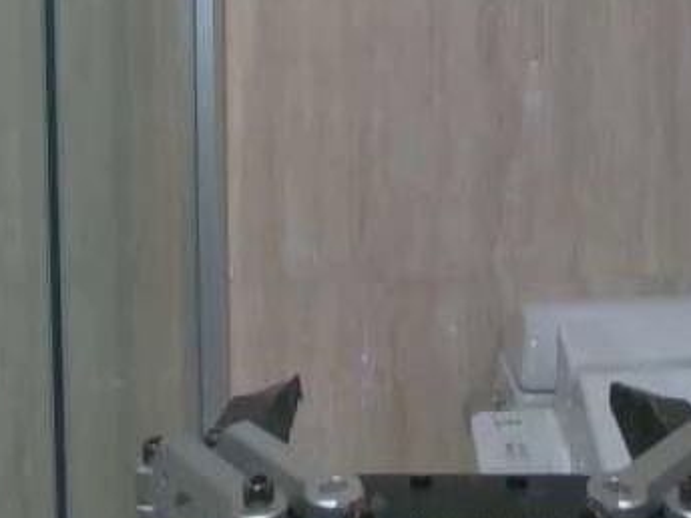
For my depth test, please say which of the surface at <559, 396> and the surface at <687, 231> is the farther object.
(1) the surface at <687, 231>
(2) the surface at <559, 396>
(1)
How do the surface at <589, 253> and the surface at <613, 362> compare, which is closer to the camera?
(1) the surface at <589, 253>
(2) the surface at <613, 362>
(2)
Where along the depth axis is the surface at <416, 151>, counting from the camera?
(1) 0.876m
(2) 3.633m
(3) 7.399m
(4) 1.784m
(1)
